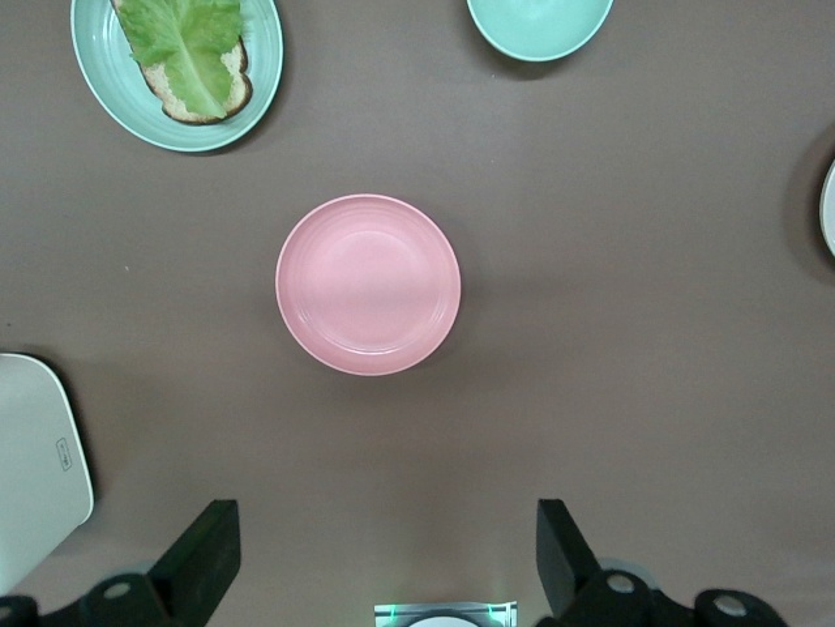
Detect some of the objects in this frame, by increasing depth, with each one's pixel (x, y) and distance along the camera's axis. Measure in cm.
- green lettuce leaf: [191, 38], 46.6 cm
- teal plate: [102, 48], 48.8 cm
- bread slice: [235, 60], 49.1 cm
- pink plate: [367, 284], 56.0 cm

